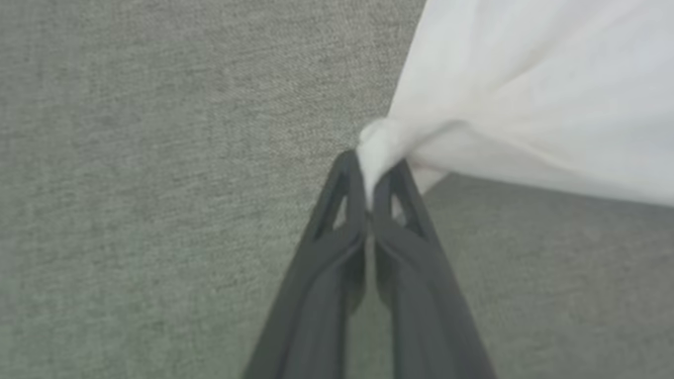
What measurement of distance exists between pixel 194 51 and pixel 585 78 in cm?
11.4

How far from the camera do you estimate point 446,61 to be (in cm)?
12.7

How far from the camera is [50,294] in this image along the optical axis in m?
0.136

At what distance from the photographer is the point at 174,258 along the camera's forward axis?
0.442 ft

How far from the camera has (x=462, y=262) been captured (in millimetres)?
127

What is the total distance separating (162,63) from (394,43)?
7.1cm

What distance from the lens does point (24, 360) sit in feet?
0.436

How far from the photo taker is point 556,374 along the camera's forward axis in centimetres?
12.0

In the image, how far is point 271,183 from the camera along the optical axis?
0.137 metres

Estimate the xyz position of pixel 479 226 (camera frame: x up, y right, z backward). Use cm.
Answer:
(-1.0, 3.8, -12.9)

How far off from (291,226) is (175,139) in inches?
1.67

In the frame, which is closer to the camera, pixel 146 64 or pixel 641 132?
pixel 641 132

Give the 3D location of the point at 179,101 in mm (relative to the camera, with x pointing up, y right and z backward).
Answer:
(26, -46, -146)

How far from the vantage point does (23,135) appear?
149 millimetres

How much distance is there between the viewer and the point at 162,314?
5.19 inches

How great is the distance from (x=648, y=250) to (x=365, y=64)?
9.5 cm

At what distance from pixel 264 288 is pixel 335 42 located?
74 millimetres

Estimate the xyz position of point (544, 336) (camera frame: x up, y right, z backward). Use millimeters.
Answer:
(-37, 53, -122)

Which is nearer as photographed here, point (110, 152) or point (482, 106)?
point (482, 106)

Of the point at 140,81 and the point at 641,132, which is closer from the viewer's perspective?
the point at 641,132

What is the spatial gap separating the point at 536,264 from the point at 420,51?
0.065 meters
